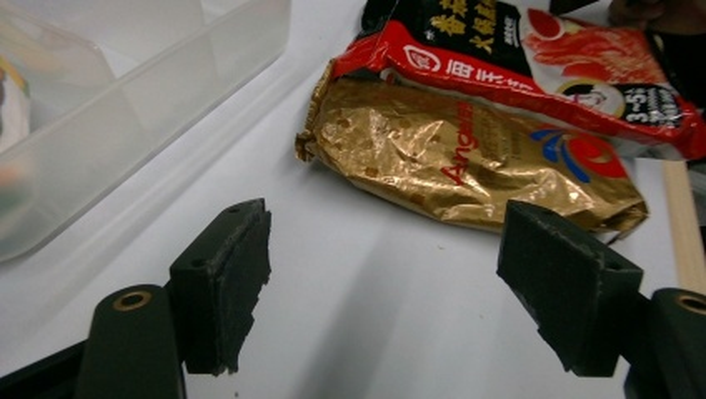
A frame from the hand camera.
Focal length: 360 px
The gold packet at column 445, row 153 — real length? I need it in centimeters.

17.1

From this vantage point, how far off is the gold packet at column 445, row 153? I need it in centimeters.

18.0

